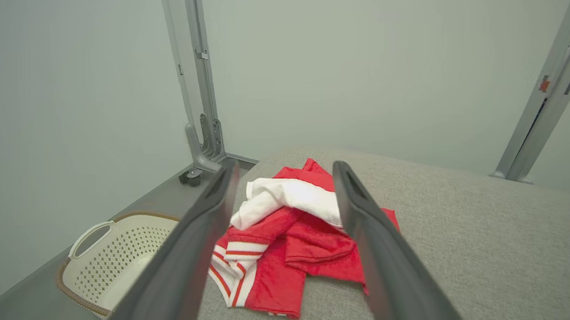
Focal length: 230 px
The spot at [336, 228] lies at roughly 24.9 centimetres from the camera.
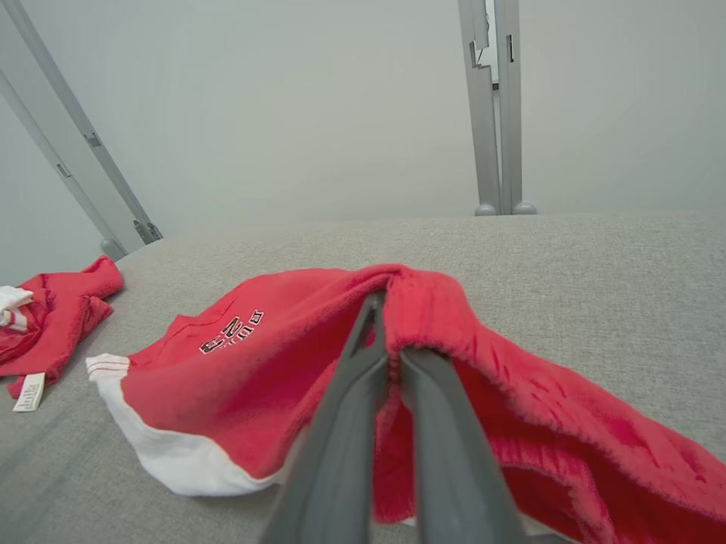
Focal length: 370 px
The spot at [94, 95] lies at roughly 92.4 centimetres from the camera.
